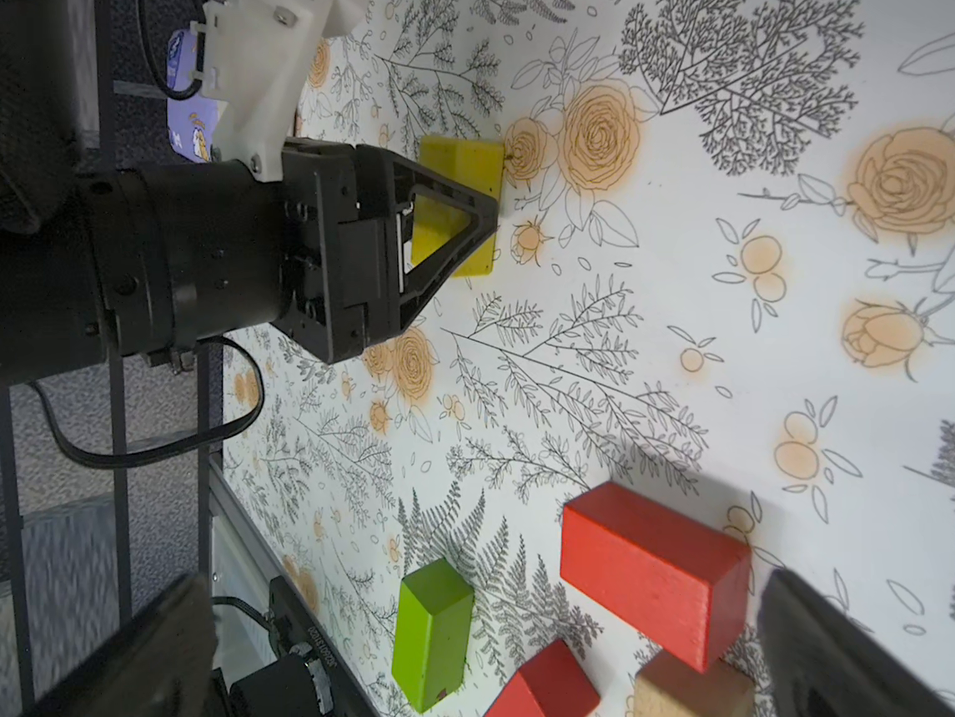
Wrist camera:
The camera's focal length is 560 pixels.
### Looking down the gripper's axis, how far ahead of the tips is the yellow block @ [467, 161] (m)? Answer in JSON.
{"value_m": 0.186}

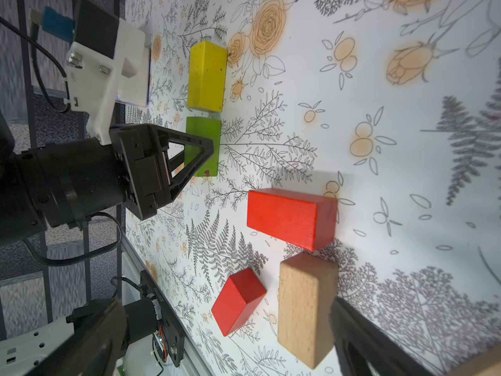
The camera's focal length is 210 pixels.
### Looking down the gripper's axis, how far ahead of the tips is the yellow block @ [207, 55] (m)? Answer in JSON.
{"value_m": 0.184}

